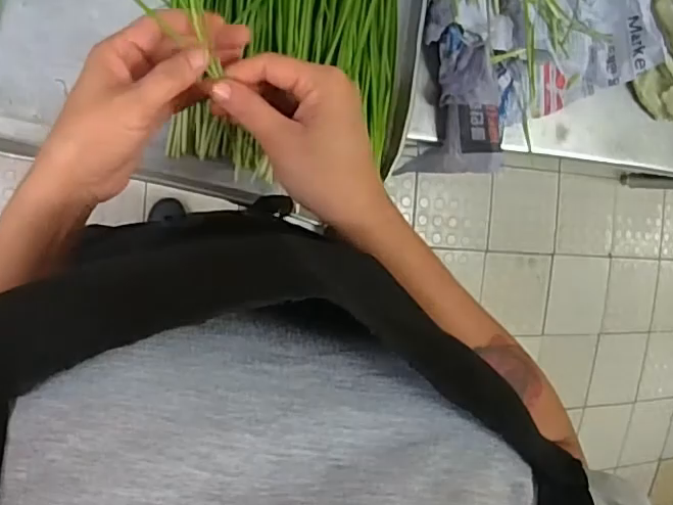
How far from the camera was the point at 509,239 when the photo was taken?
1.58 meters

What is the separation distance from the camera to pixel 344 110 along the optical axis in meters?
0.35

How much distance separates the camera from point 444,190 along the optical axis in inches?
59.16

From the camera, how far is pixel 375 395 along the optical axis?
23.5 centimetres

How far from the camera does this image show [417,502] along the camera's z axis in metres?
0.21

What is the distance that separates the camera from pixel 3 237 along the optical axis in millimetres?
319

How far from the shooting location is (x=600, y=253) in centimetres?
165.8

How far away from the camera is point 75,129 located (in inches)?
12.42

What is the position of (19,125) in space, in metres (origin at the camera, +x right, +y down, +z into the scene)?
(-0.257, -0.105, 0.462)

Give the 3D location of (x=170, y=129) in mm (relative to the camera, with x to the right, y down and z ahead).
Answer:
(-133, -100, 490)

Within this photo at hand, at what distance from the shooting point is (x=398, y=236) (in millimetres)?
365

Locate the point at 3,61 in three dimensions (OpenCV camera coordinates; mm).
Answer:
(-271, -161, 452)
